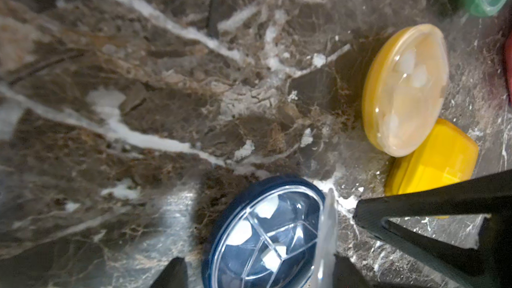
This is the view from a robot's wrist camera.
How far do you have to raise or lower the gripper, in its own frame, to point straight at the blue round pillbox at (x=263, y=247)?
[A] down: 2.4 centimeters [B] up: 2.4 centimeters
A
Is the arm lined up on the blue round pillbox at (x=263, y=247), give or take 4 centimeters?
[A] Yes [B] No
A
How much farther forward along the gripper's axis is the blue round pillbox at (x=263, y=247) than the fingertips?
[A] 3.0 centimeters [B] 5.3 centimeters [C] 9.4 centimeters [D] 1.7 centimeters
A
